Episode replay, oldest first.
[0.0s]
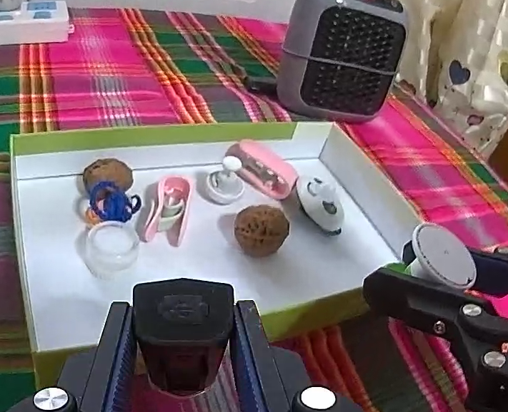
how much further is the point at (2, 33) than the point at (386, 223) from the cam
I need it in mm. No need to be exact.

63 mm

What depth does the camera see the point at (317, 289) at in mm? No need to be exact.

257 mm

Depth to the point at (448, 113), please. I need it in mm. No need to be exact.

859 mm

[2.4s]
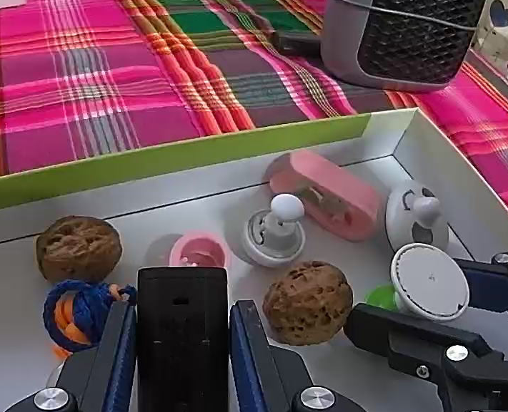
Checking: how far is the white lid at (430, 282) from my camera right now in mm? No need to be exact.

149 mm

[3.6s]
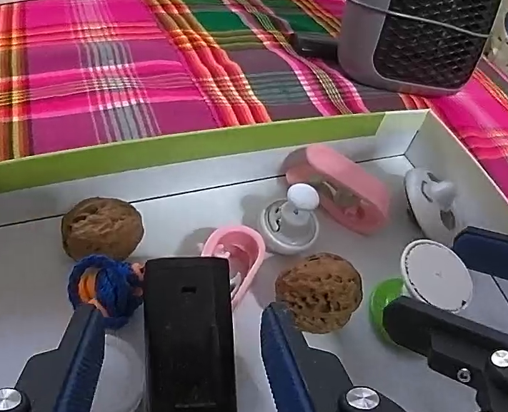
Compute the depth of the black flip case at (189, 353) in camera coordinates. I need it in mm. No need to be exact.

114 mm

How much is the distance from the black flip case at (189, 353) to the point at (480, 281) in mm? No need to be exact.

161 mm

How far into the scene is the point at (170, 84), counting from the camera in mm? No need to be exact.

246 mm

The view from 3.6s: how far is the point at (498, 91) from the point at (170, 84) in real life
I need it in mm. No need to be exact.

326 mm

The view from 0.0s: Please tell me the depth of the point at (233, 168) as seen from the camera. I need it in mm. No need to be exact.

269 mm

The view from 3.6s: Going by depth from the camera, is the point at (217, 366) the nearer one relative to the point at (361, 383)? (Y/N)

Y

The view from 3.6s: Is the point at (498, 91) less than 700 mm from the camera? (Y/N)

Y

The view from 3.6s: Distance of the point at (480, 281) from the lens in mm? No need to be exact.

203 mm

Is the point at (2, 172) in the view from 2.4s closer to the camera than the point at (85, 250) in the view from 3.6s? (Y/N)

N

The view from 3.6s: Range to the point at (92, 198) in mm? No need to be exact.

150 mm

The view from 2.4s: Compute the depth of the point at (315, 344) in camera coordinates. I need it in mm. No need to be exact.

159 mm

